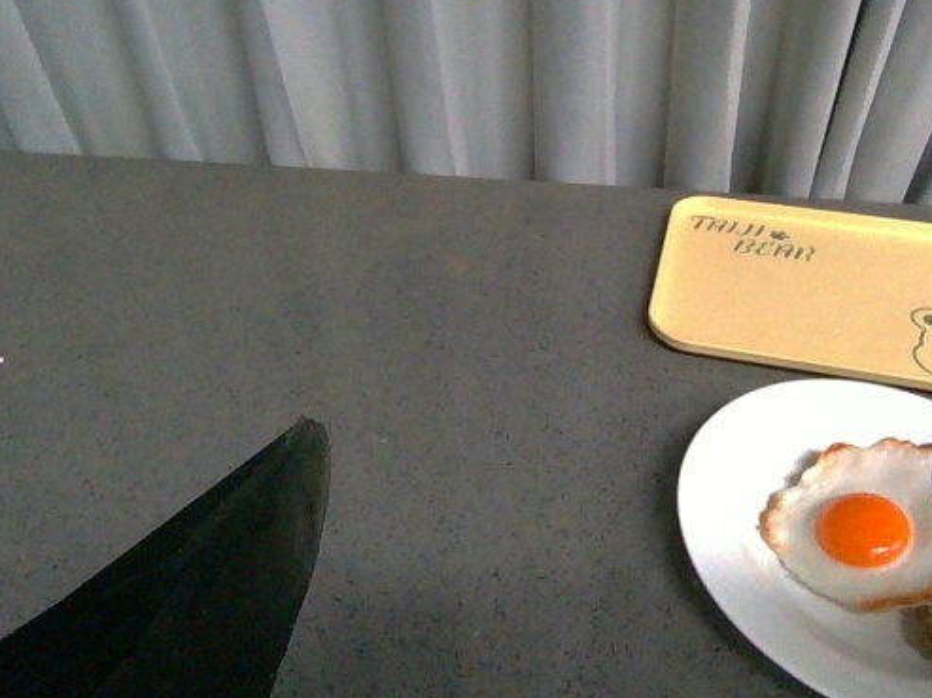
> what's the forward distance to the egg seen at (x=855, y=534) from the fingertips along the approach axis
17.2 centimetres
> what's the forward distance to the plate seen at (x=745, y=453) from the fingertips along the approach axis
23.4 centimetres
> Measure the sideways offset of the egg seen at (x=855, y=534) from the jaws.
right 13.2 centimetres
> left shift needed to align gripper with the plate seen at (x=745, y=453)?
no
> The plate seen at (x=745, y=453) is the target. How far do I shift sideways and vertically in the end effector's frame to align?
right 9.4 centimetres, down 21.4 centimetres
